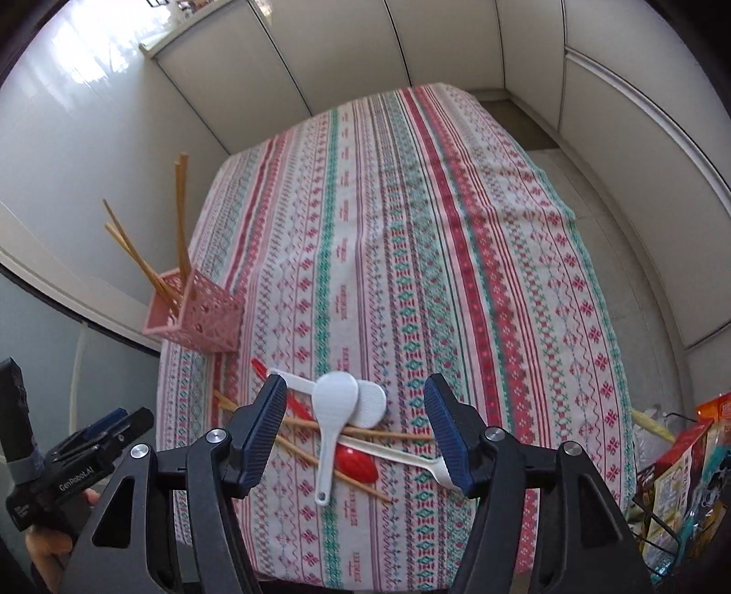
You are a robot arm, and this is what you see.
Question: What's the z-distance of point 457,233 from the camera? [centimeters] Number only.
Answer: 29.9

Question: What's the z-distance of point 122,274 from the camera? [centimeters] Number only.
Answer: 49.7

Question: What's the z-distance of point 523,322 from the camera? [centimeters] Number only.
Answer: 24.1

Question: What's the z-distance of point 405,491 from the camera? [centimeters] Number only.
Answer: 21.5

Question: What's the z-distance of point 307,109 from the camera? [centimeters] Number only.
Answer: 88.8

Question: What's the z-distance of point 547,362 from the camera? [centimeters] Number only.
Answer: 21.9

